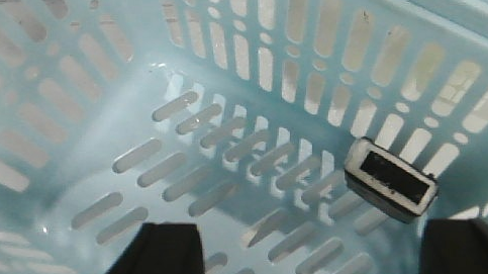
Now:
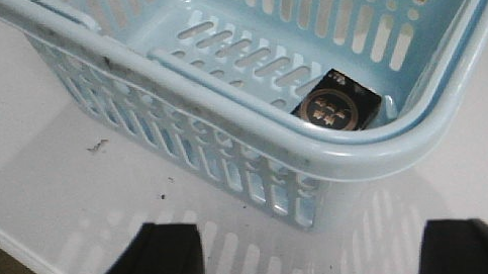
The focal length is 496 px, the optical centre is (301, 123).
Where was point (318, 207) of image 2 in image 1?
out of view
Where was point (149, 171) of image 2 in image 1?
out of view
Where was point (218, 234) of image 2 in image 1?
out of view
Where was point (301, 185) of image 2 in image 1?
out of view
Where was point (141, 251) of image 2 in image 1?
on the gripper
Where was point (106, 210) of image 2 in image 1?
out of view
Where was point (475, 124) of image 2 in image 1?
out of view
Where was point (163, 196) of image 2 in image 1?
out of view
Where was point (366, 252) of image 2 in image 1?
out of view
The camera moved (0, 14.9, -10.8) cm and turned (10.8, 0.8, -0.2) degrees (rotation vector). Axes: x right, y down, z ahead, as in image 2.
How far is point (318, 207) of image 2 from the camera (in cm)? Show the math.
Same point in image 1: out of view, so can't triangulate
Estimated depth ≈ 31.8 cm
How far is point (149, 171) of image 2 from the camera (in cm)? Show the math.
Same point in image 1: out of view, so can't triangulate
Estimated depth ≈ 40.7 cm
